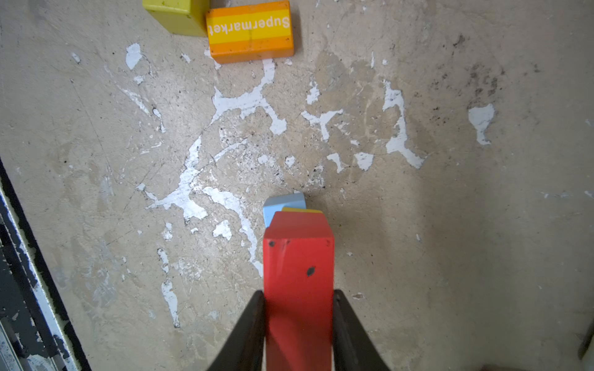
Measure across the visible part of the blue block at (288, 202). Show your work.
True size: about 3.2 cm
Edges: (263, 215), (303, 195)
Apparent size = sqrt((303 - 263)^2 + (215 - 195)^2) = 45 px
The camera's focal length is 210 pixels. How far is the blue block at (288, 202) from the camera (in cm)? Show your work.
Distance from the camera = focal length * true size / apparent size = 210 * 3.2 / 45 = 14.9 cm
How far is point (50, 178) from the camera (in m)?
0.167
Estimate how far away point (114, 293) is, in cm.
18.1
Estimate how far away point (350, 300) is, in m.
0.185
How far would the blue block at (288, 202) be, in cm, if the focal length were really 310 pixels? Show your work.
Distance from the camera = focal length * true size / apparent size = 310 * 3.2 / 45 = 22.0 cm
